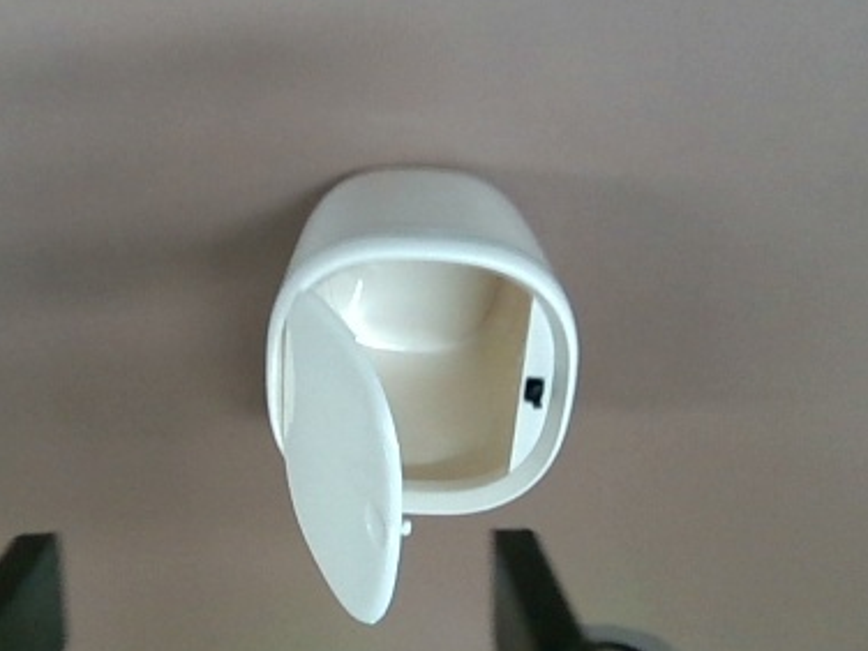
1. Does the hand's line of travel pass the trash can at pixel column 423, row 241 at a distance of 3.4 cm or less?
No.
2. How far must the end effector move forward until its tips are level with the trash can at pixel column 423, row 241, in cm?
About 21.8 cm.
